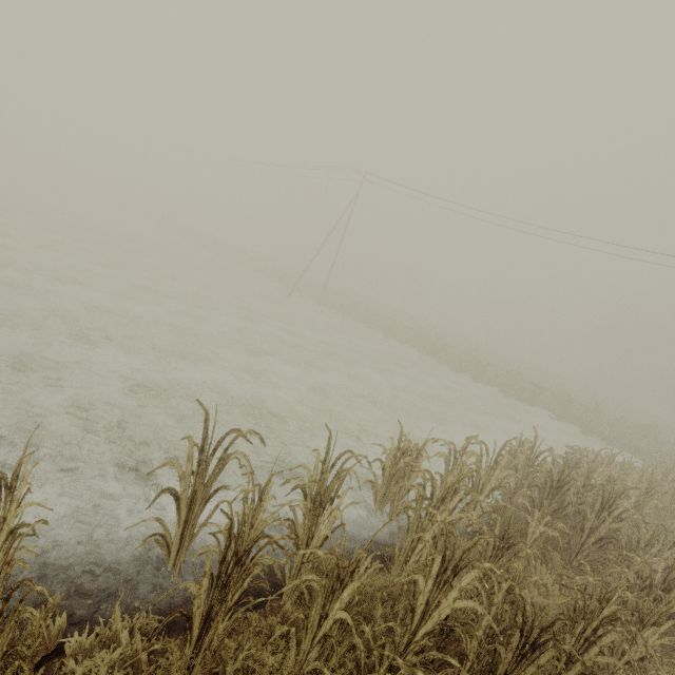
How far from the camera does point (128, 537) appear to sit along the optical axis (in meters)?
4.04

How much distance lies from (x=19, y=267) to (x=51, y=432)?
10.3 m

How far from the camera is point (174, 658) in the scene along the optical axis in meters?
2.55

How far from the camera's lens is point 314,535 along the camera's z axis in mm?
3691

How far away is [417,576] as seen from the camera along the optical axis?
3164 mm

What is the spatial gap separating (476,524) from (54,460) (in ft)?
19.3

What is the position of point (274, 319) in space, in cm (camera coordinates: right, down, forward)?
(-389, -114, 2092)

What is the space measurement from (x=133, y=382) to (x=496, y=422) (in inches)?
662

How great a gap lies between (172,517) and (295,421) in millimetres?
4599

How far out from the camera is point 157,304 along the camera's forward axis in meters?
14.2

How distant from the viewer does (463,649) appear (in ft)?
11.9

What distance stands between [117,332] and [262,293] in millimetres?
19270

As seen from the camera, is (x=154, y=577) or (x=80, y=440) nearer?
(x=154, y=577)

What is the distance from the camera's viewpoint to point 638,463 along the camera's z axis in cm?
1967

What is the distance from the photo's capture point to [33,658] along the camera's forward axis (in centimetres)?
257

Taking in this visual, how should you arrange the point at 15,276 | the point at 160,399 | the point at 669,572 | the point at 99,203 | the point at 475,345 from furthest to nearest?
the point at 99,203
the point at 475,345
the point at 15,276
the point at 160,399
the point at 669,572

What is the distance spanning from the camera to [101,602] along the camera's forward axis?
3.27 meters

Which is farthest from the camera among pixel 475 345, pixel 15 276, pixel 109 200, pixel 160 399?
pixel 109 200

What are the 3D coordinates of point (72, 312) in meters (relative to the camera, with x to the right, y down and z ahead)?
(-7.90, -0.74, 10.05)

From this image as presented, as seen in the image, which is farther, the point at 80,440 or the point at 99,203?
the point at 99,203

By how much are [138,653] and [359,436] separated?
7.18 meters

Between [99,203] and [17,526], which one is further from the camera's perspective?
[99,203]

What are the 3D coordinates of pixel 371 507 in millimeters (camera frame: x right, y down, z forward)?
(641, 3184, 6309)
